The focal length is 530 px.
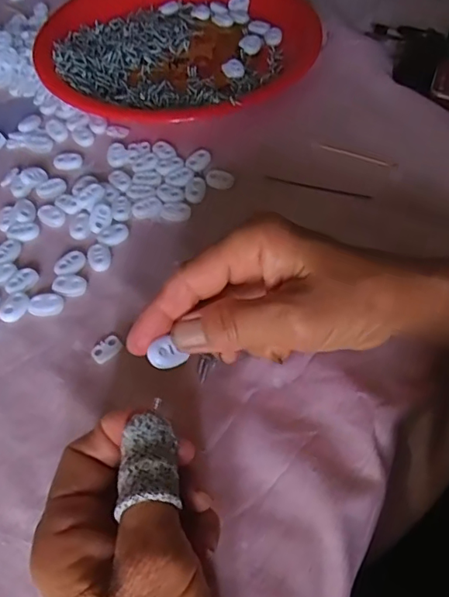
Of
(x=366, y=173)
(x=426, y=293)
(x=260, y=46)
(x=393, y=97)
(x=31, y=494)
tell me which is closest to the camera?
(x=426, y=293)

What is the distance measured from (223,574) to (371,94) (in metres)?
0.389

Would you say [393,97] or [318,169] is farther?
[393,97]

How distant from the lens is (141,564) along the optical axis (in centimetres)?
18.2

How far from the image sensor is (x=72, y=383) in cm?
31.0

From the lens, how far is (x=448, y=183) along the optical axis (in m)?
0.393

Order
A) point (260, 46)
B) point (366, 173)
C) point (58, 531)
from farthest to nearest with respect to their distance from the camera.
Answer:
point (260, 46) → point (366, 173) → point (58, 531)

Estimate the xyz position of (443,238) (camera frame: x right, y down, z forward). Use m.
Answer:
(0.153, -0.041, 0.366)

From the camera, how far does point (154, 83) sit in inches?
18.43

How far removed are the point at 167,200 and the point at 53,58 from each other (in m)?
0.198

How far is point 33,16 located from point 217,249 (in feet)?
1.478

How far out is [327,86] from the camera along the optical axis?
46.2 centimetres

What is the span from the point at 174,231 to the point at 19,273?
4.25 inches

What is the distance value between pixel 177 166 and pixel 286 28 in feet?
0.692

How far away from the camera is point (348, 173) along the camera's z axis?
40.4 cm

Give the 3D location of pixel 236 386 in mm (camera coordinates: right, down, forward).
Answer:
(7, 51, 305)

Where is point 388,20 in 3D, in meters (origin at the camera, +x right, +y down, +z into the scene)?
(0.163, -0.275, 0.525)

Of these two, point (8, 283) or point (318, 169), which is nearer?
point (8, 283)

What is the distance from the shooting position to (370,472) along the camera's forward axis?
27.0cm

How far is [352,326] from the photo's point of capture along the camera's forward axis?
236 mm

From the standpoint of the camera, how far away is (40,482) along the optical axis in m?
0.276

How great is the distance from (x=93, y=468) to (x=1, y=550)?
7.7 cm

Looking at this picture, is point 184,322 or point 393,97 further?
point 393,97
